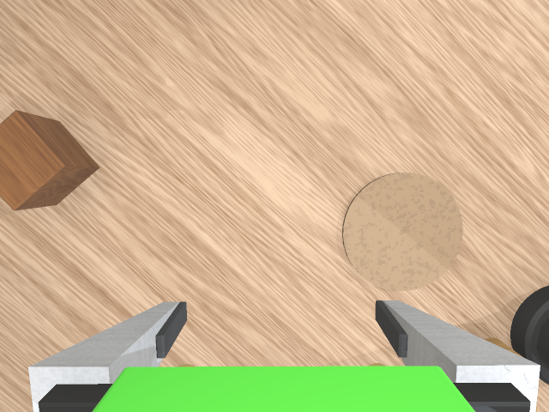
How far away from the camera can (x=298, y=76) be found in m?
0.276

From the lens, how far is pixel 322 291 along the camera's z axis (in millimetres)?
293

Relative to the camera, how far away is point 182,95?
27.7cm

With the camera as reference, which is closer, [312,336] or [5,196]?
[5,196]

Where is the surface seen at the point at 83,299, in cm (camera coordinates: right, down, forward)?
(-16.9, 8.2, 29.2)

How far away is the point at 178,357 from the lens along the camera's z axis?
11.71 inches

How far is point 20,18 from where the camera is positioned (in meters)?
0.270

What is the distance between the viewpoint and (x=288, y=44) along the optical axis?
0.898 feet

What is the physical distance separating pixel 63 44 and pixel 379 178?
286 millimetres

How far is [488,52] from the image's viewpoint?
0.276 m

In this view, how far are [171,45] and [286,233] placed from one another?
0.604ft

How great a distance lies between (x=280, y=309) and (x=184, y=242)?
10.3 cm

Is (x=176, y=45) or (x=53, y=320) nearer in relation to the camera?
(x=176, y=45)

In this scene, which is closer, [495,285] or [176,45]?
[176,45]

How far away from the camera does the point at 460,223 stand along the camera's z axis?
0.933 ft

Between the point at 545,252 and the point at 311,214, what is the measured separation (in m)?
0.210

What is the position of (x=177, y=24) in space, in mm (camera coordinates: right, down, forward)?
(-79, -149, 271)
